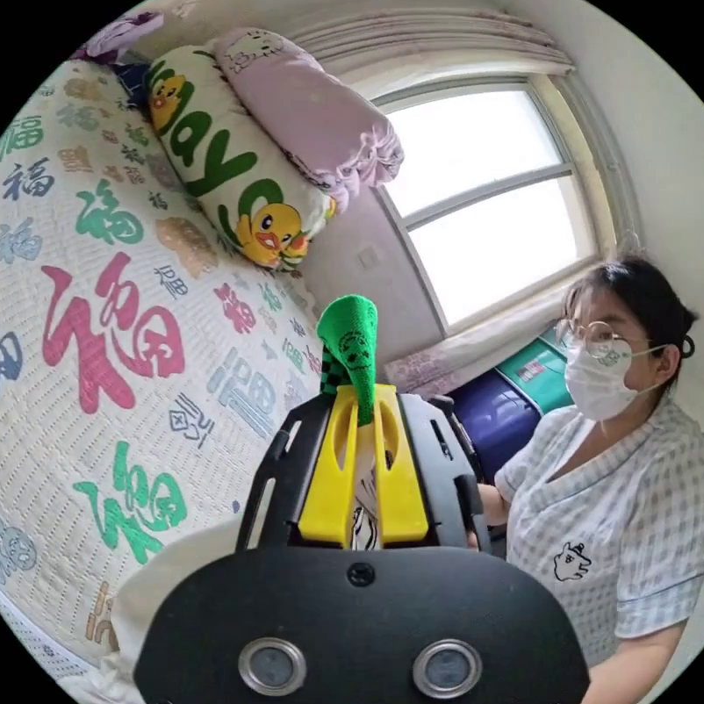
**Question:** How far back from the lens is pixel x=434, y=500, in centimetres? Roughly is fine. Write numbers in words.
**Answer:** six centimetres

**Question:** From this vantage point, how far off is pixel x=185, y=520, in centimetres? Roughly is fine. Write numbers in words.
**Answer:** twenty centimetres

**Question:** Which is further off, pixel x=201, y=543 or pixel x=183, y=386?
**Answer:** pixel x=183, y=386

